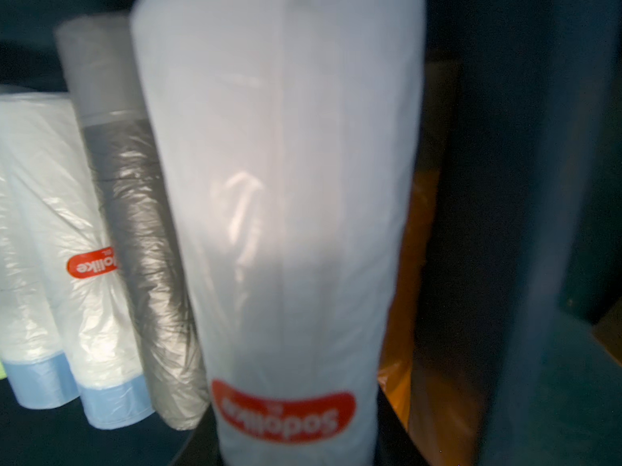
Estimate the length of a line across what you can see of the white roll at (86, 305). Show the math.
Physical size ~ 14.3 cm
Edges: (22, 93), (123, 425)
Apparent size = sqrt((123 - 22)**2 + (425 - 93)**2) = 347 px
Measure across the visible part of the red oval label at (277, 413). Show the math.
Physical size ~ 3.1 cm
Edges: (217, 408), (350, 420)
Apparent size = sqrt((350 - 217)**2 + (420 - 408)**2) = 134 px
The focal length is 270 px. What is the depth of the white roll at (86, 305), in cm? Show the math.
Distance from the camera = focal length * physical size / apparent size = 270 * 14.3 / 347 = 11.1 cm
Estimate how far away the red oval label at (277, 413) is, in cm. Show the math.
Distance from the camera = focal length * physical size / apparent size = 270 * 3.1 / 134 = 6.2 cm
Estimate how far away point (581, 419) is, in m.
0.139
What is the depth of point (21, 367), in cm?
13.4
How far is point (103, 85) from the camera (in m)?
0.092
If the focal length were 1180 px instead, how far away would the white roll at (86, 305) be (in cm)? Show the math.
Distance from the camera = focal length * physical size / apparent size = 1180 * 14.3 / 347 = 48.6 cm
